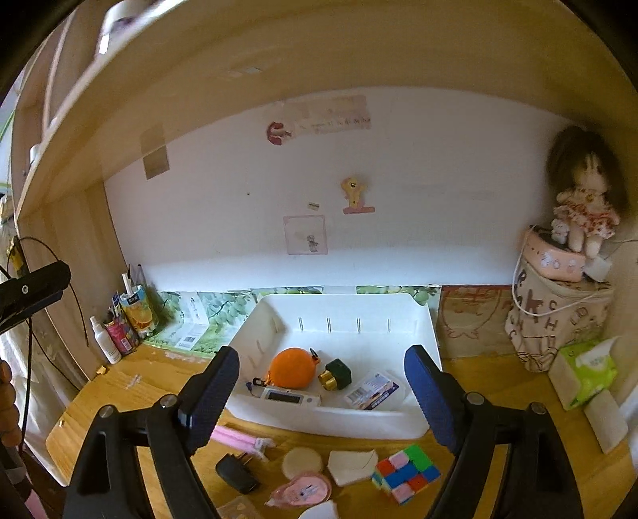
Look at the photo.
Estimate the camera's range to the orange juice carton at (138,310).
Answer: approx. 0.499 m
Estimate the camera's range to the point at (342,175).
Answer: approx. 0.357 m
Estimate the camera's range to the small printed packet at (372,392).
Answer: approx. 0.314 m
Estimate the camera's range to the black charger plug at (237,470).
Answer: approx. 0.228 m
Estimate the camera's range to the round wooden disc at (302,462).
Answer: approx. 0.246 m
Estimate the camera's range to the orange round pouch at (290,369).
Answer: approx. 0.362 m
